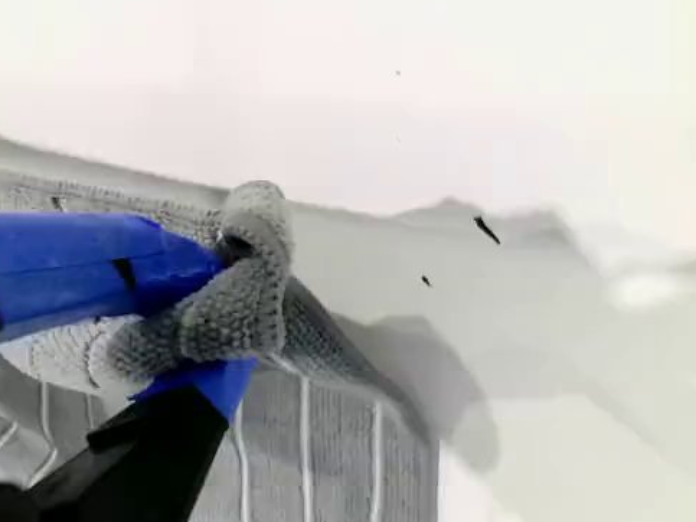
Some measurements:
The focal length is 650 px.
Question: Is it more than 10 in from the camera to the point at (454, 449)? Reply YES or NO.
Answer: NO

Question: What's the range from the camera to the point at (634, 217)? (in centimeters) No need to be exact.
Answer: 14 cm

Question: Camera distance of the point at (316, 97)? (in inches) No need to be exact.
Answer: 6 in

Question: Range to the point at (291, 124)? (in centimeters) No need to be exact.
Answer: 16 cm

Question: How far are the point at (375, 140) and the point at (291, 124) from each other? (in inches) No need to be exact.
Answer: 1 in

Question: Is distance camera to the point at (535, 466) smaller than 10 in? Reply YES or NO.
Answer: YES

